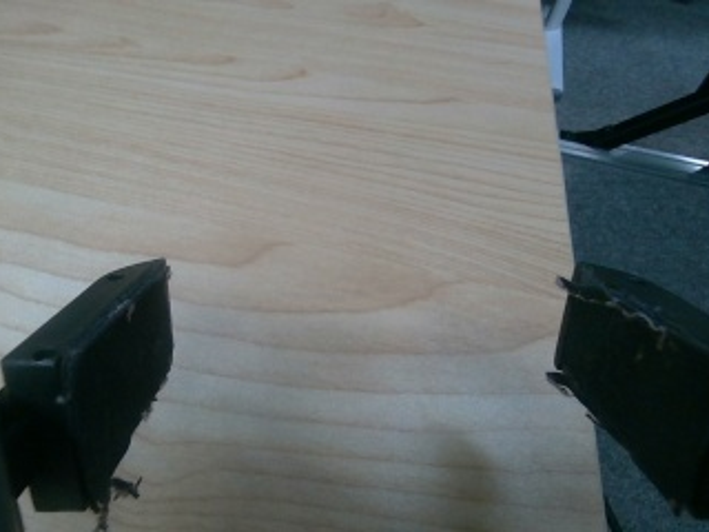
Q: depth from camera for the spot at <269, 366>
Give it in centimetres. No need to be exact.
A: Around 13 centimeters.
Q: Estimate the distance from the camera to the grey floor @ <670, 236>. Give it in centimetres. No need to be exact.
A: 103 centimeters from the camera.
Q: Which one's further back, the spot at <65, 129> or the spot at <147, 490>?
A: The farther one is the spot at <65, 129>.
